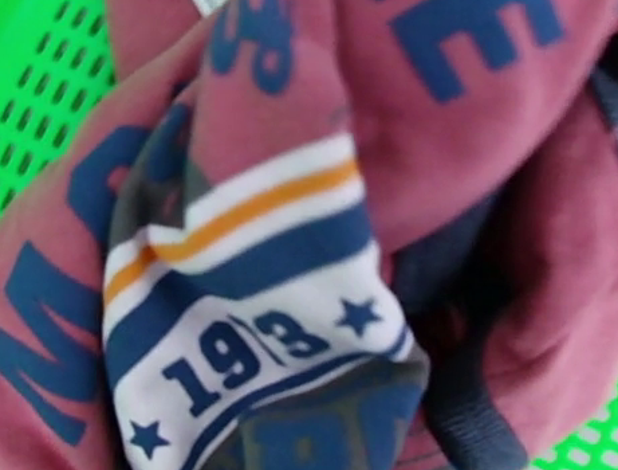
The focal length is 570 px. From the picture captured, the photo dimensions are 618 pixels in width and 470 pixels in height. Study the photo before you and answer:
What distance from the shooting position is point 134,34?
0.146 metres

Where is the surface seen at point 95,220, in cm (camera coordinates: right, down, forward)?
(-3.6, -0.3, 9.0)

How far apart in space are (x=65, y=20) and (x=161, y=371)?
125 millimetres

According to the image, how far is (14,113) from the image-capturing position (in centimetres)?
15.0

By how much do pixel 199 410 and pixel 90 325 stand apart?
0.081 ft

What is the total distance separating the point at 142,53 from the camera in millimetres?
146

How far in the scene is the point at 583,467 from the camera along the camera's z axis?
145 mm

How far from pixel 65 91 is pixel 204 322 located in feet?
0.364

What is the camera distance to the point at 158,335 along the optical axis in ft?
0.274

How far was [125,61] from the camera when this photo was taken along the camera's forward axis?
0.147m

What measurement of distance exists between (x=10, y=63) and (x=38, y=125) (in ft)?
0.075

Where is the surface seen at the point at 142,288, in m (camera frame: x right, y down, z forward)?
(-0.025, 0.008, 0.083)

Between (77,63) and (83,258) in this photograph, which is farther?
(77,63)

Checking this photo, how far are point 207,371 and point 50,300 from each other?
3.1 cm

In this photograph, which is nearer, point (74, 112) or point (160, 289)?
point (160, 289)

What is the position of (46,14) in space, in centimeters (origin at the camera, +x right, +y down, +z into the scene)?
(-8.1, -7.1, 15.2)

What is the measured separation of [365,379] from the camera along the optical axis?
0.079 meters

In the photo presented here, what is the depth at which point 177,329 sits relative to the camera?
3.27 inches

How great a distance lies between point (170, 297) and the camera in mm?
83
